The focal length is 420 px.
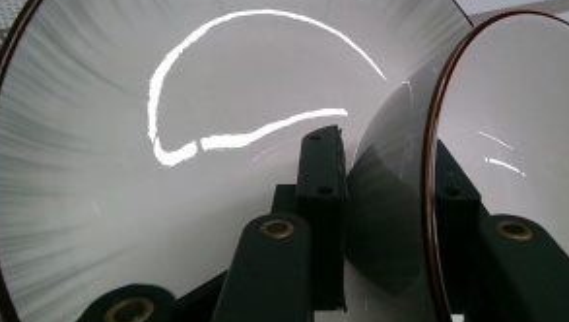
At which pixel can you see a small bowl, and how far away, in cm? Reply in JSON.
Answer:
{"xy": [562, 169], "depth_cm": 15.7}

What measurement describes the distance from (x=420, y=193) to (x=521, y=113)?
10.6cm

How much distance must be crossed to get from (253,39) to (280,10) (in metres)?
0.017

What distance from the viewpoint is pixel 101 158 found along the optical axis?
0.123 m

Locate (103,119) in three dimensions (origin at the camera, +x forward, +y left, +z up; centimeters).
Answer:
(12.4, 5.0, 1.2)

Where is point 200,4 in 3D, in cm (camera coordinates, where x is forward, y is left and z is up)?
(14.3, 2.8, 5.3)

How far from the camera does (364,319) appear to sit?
8.8cm

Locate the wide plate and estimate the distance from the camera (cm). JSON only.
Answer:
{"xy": [162, 101], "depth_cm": 13.7}

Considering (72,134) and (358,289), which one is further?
(72,134)

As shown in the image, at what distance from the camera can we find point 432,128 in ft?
0.257

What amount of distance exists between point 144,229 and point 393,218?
0.260 ft

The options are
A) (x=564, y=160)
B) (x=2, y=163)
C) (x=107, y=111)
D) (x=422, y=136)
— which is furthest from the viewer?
(x=564, y=160)

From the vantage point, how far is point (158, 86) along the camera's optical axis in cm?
13.7

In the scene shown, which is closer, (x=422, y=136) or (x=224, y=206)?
(x=422, y=136)

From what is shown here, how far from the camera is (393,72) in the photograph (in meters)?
0.177

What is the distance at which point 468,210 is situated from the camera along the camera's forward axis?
0.074 m

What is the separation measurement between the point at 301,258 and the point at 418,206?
0.075ft

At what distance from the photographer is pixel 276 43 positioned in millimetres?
158

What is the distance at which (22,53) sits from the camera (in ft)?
0.331
